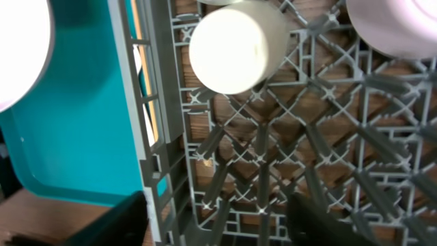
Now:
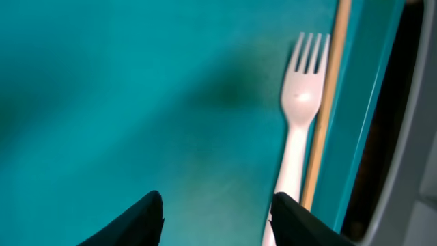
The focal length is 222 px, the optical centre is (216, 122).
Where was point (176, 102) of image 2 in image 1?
[86, 81]
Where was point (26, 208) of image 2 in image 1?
[40, 152]
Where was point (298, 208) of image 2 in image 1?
on the gripper
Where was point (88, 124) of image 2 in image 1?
[52, 102]
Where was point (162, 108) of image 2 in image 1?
[81, 86]
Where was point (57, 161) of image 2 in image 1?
[45, 125]
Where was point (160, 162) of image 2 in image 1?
[89, 114]
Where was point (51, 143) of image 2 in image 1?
[40, 116]
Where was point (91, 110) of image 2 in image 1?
[51, 94]
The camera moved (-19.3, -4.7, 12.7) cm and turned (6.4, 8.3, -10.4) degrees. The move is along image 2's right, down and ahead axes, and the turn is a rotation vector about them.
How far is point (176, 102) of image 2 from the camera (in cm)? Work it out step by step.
Match in image 1: (86, 81)
Lens distortion: small
Without the rotation = (86, 81) rotated by (-6.4, -8.3, 10.4) degrees = (51, 76)
Parallax in x = 51 - 176 = -125 px
Pixels from centre = 51 - 216 = -165 px
Depth = (focal length * move right - pixels from centre * move ahead) / parallax = (222 * (-19.3) - (-165) * 12.7) / (-125) = (-4284.6 - (-2095.5)) / (-125) = -2189.1 / (-125) = 17.5 cm
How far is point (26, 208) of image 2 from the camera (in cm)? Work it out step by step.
Match in image 1: (40, 152)
Lens distortion: small
Without the rotation = (40, 152) rotated by (-6.4, -8.3, 10.4) degrees = (-28, 143)
Parallax in y = 143 - 208 = -65 px
Pixels from centre = 143 - 122 = 21 px
Depth = (focal length * move down - pixels from centre * move ahead) / parallax = (222 * (-4.7) - 21 * 12.7) / (-65) = (-1043.4 - 266.7) / (-65) = -1310.1 / (-65) = 20.2 cm
